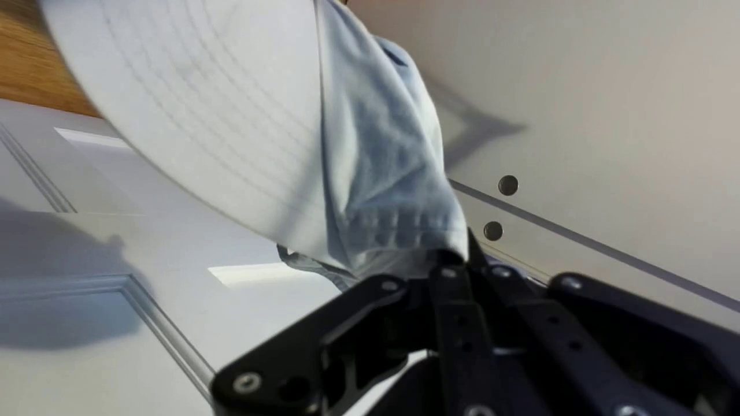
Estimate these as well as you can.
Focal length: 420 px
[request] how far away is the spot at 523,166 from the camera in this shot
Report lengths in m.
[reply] about 1.214 metres
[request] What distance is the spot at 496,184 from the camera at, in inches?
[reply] about 50.0 inches
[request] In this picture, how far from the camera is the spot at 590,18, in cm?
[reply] about 106.9 centimetres
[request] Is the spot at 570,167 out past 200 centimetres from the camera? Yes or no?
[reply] no
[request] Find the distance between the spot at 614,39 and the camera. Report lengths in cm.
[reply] about 104.2 centimetres
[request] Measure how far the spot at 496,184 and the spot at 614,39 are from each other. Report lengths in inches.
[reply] about 18.3 inches
